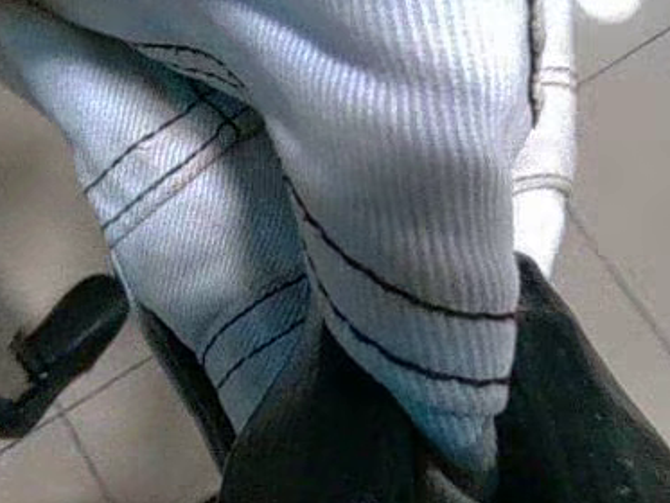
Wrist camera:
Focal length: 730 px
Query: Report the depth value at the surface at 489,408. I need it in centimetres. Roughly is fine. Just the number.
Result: 6
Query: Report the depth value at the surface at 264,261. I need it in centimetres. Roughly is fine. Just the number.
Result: 10
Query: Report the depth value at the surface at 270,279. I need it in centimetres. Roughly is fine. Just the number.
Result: 10
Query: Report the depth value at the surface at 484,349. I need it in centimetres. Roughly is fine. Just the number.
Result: 6
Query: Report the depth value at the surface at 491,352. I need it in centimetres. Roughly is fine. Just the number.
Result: 6
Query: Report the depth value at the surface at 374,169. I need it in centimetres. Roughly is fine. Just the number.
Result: 6
